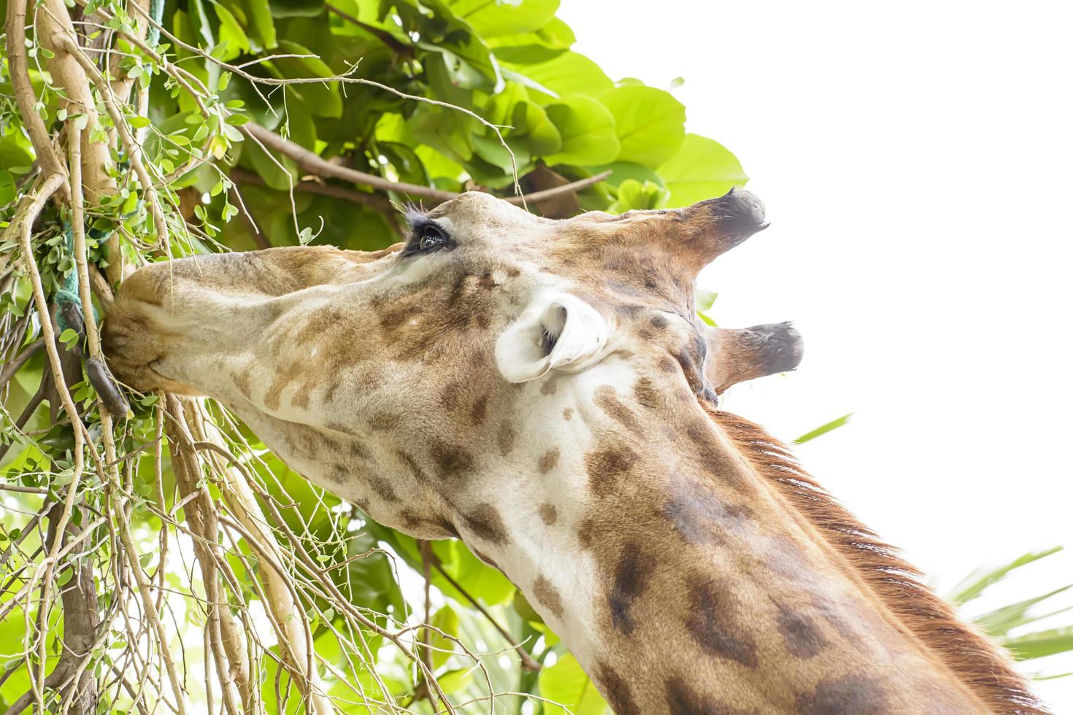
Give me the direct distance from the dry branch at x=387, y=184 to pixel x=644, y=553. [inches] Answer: 32.6 in
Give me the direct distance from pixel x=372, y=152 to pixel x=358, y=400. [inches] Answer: 33.3 in
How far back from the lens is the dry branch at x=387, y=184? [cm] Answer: 192.9 cm
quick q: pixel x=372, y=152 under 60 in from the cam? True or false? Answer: false
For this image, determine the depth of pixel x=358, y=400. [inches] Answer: 53.3 in
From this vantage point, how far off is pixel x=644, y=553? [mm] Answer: 1240 mm
